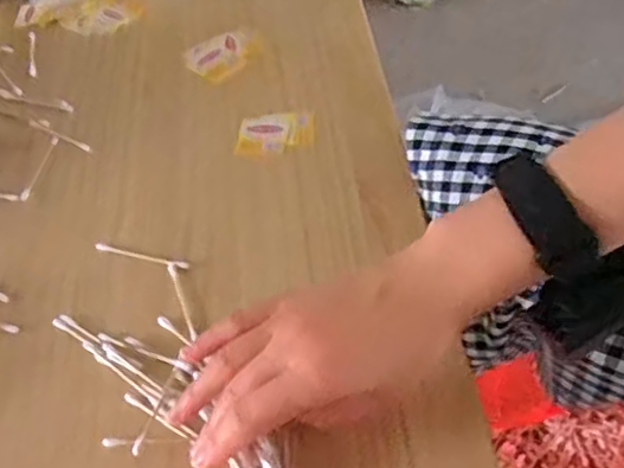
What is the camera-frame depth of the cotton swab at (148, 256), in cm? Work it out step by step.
Edges: (94, 246), (191, 268)
Actual size across the view ≈ 6.8 cm
Size in the image = √((191 - 94)² + (268 - 246)²) = 99 px
Focal length ≈ 720 px
Depth = focal length × actual size / size in the image = 720 × 6.8 / 99 = 49.5 cm
